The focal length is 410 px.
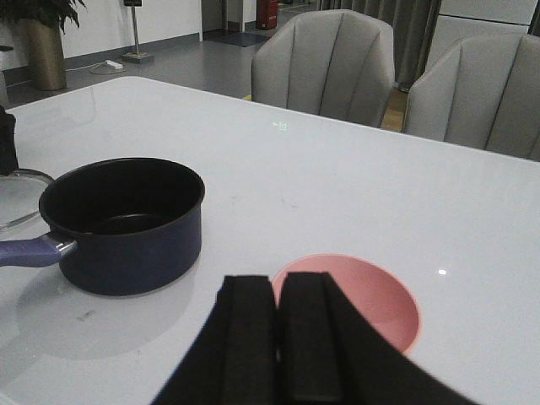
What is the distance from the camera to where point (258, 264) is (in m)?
0.502

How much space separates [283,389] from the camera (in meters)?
0.081

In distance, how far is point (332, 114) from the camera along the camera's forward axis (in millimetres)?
1429

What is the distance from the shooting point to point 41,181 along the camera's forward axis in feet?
2.132

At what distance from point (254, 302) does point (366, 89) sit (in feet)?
4.215

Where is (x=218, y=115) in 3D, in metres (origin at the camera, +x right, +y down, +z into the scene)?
(-0.111, -0.174, 0.933)

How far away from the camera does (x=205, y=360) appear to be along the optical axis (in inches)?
2.97

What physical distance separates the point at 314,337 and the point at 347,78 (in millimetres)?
1359

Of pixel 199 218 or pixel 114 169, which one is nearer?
pixel 199 218

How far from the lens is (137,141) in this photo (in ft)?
2.607

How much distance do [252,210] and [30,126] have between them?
52.0 cm

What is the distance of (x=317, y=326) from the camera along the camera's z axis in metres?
0.089

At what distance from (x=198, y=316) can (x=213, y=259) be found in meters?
0.090

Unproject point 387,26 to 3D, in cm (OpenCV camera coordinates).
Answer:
(37.3, -51.7, 130.1)

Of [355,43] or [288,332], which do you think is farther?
[355,43]

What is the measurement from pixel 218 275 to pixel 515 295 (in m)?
0.342

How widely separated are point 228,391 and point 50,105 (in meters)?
1.007

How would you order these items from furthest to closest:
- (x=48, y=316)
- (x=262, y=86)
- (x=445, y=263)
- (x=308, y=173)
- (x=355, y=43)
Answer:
1. (x=262, y=86)
2. (x=355, y=43)
3. (x=308, y=173)
4. (x=445, y=263)
5. (x=48, y=316)

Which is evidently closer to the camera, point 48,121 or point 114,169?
point 114,169

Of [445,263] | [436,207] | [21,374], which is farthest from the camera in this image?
[436,207]

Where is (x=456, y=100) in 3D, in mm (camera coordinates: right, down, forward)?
(543, -264, 1202)

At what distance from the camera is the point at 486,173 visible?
0.744 meters

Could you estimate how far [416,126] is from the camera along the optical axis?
1.206 meters
